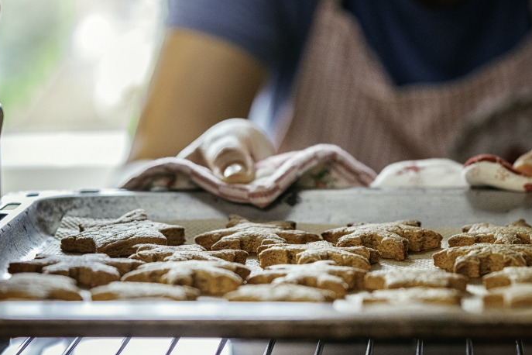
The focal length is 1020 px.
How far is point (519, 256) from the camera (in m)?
0.558
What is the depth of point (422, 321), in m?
0.434
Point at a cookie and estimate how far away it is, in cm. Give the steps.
Pixel: (78, 268)
Edge pixels: (8, 265), (142, 263)
Apparent size = √((142 - 8)² + (265 - 263)²) = 134 px
Real size ≈ 7.0 cm
Depth = focal length · real size / apparent size = 1020 · 7.0 / 134 = 53.3 cm
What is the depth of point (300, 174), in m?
0.638
